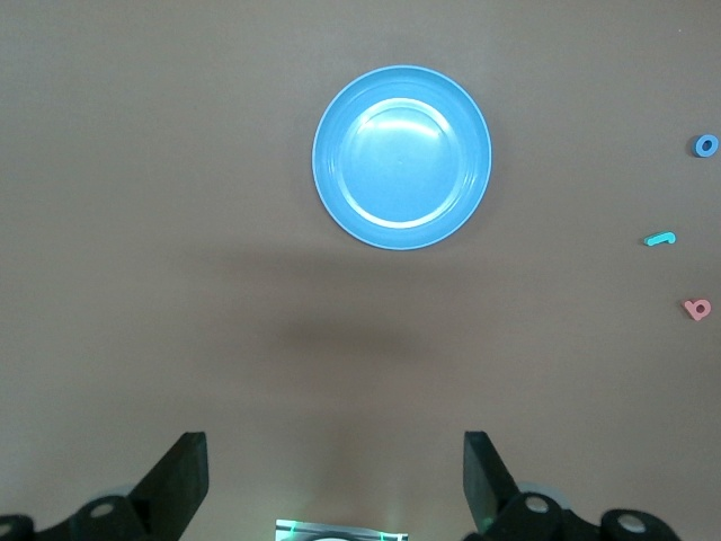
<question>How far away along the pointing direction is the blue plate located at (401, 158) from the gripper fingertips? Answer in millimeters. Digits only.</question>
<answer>348</answer>
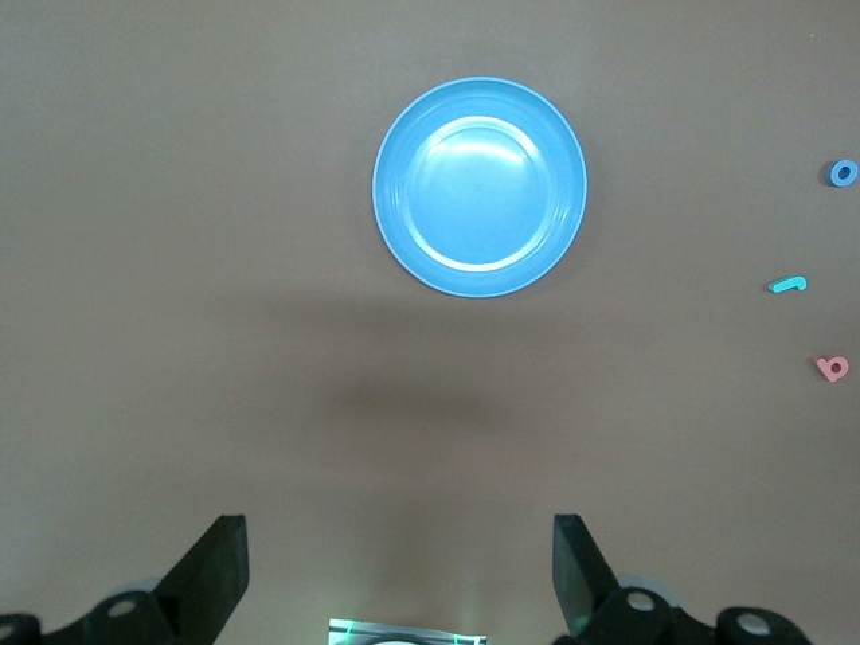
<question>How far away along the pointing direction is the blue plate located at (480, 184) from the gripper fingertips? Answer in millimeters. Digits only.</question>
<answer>347</answer>
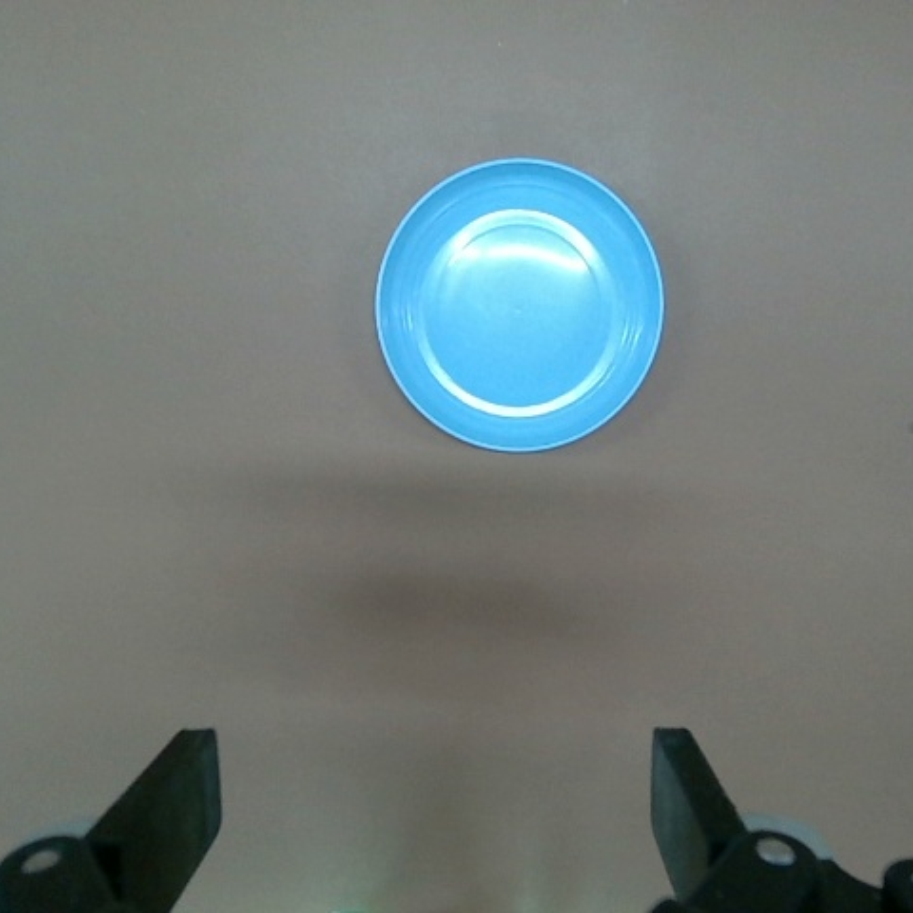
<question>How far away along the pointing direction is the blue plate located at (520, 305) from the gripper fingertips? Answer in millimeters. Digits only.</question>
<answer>372</answer>
